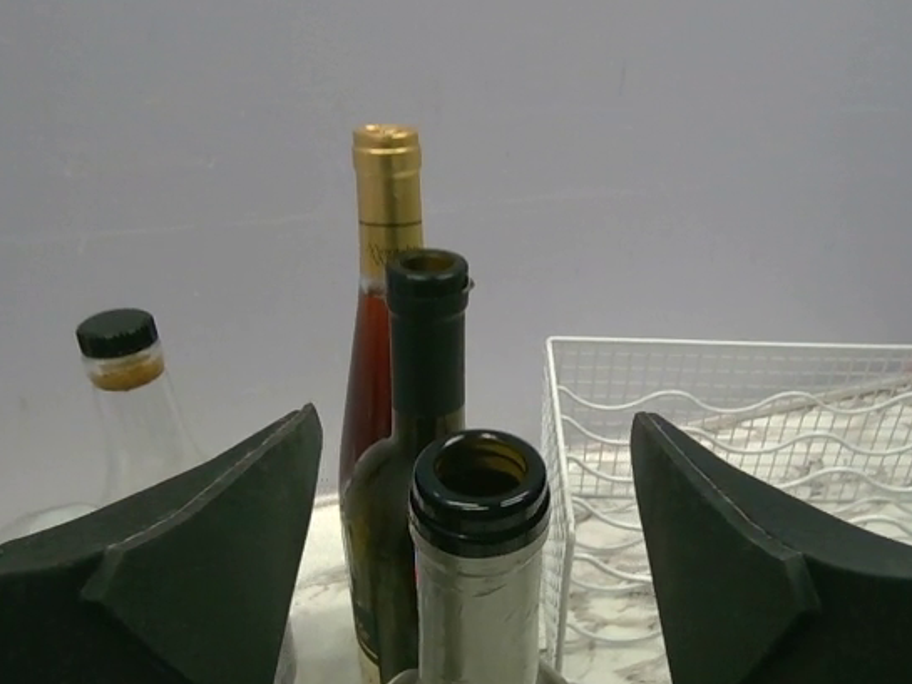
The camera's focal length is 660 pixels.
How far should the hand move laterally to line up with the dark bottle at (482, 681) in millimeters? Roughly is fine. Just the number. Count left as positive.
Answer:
-2
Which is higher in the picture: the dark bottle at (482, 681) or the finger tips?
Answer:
the finger tips
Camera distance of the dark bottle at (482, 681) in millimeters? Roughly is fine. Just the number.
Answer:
144
